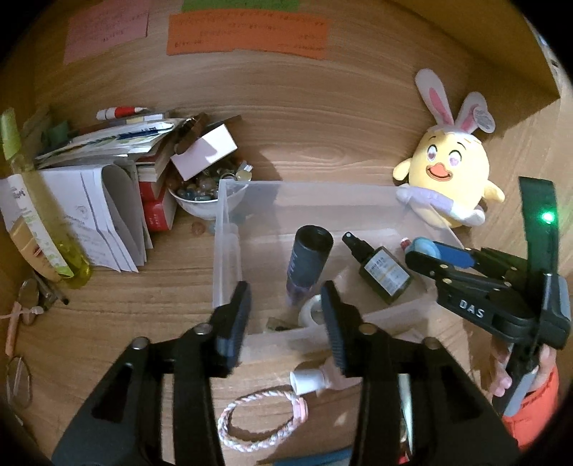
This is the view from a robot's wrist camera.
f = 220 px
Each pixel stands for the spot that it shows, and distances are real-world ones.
distance pixel (231, 99) to pixel (202, 201): 14.6 centimeters
depth at pixel (202, 201): 22.7 centimeters
less depth (pixel (231, 99) vs pixel (221, 128)): Pixel (221, 128)
